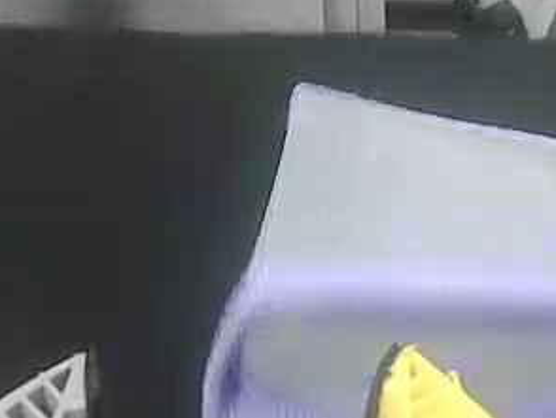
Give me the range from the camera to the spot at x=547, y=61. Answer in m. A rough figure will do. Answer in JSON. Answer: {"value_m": 0.35}
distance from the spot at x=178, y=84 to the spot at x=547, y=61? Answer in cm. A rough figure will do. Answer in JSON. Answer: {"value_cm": 14}
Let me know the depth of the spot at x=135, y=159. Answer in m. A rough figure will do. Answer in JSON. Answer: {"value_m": 0.32}
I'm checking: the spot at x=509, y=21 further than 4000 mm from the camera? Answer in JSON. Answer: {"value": false}
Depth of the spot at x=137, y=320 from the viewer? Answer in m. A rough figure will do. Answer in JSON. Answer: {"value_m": 0.27}
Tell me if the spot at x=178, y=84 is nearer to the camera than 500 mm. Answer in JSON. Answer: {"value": true}
